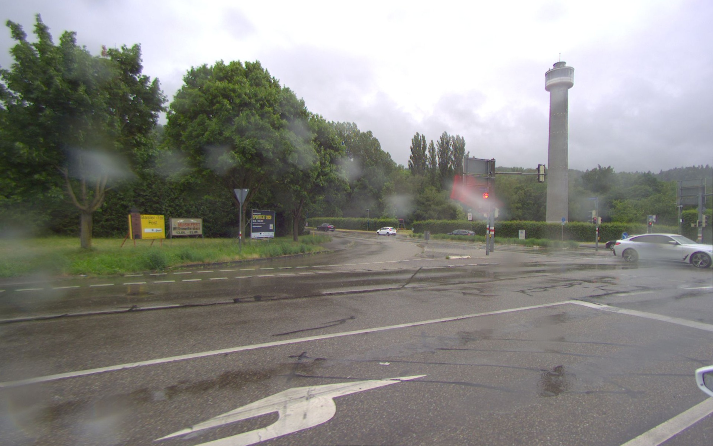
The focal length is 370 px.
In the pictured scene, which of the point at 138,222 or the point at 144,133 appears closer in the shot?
the point at 144,133

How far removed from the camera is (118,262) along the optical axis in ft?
39.6

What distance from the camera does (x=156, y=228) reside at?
21.1m

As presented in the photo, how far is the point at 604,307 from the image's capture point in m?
7.01

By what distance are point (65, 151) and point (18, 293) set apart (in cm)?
712

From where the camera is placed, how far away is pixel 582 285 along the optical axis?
9.69 m

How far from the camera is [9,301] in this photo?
10.4 m

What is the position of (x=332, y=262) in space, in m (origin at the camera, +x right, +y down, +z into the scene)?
(-1.10, 1.47, 14.99)

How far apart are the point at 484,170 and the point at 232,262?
58.6ft

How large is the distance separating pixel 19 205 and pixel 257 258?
31.0 metres

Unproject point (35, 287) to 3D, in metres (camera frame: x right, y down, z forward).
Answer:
(-9.56, 1.74, 10.79)

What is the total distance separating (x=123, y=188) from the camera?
55.7 ft

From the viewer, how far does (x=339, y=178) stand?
32023mm

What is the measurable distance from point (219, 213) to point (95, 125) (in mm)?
28464

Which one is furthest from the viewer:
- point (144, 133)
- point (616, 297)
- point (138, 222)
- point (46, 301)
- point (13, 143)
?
point (138, 222)

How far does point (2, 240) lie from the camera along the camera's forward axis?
27.3 meters

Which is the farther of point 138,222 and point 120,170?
point 138,222

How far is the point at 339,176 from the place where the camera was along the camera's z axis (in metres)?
32.0

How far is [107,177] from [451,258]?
16.3m

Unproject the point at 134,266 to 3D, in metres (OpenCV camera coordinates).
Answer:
(-7.46, 1.30, 12.12)

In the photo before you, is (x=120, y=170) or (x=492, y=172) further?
(x=492, y=172)

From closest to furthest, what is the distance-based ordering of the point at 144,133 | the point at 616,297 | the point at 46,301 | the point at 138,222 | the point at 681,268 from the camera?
1. the point at 616,297
2. the point at 46,301
3. the point at 681,268
4. the point at 144,133
5. the point at 138,222

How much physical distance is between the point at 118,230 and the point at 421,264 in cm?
3478
